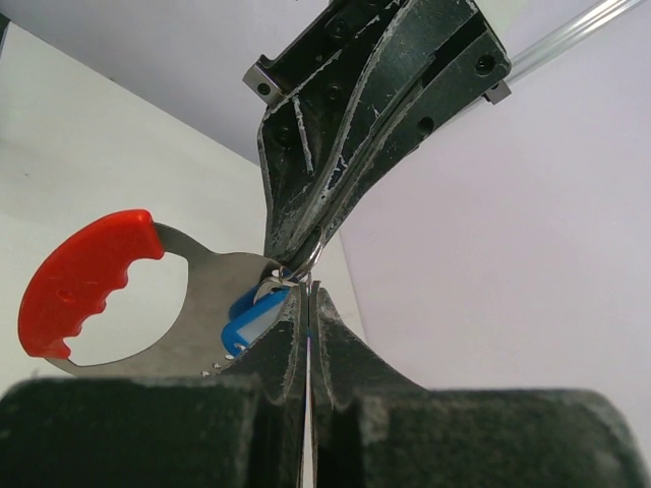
The range from the camera to the spot at column 194, row 261 is 0.161 metres.
The range from the camera to the spot at column 631, row 264 is 0.666 metres.
The range from the camera to the spot at column 544, row 167 is 0.786 metres.
The range from the camera to the spot at column 533, row 75 is 0.846 metres.
The range from the camera to the spot at column 172, row 130 is 0.713 metres.
The range from the camera to the spot at column 323, row 306 is 0.119 metres.
The spot at column 509, row 141 is at a depth of 0.840 metres.
A straight line from the spot at column 533, row 75 to the spot at column 631, row 264 would be 0.402 metres long.
